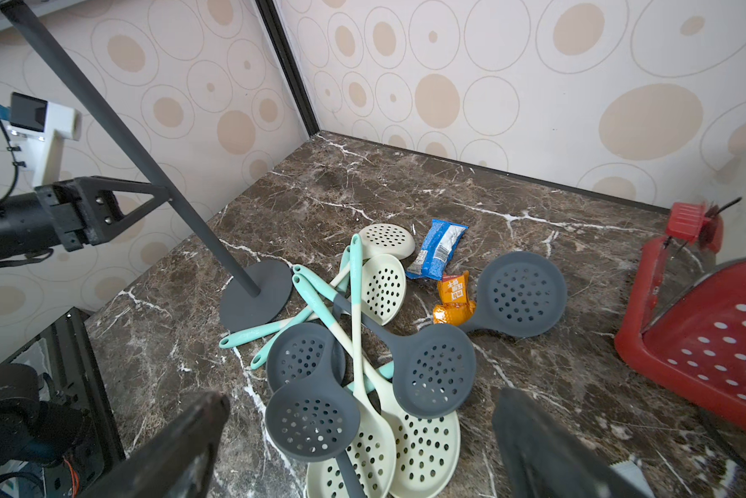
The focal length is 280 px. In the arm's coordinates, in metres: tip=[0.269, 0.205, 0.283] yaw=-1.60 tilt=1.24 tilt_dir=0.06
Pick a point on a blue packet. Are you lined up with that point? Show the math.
Blue packet: pixel (435, 254)
Spot straight below the gripper: (424, 493)
Error right in the image ≈ 0.055 m
Error up in the image ≈ 0.266 m
Image right, in the arm's axes = (cos(yaw), sin(yaw)) = (cos(-1.60), sin(-1.60)) = (-0.029, -1.000)
Image up, in the arm's axes = (-sin(yaw), cos(yaw)) = (1.000, -0.029)
Move = error right * image right + error up * image up = 0.055 * (-0.029, -1.000) + 0.266 * (1.000, -0.029) = (0.264, -0.063) m
Goal = tip + move = (0.269, 0.205) + (0.264, -0.063) = (0.533, 0.142) m
Distance to move = sqrt(0.264^2 + (-0.063)^2) = 0.271 m
Lined up (within 0.02 m)? 0.271 >= 0.02, so no
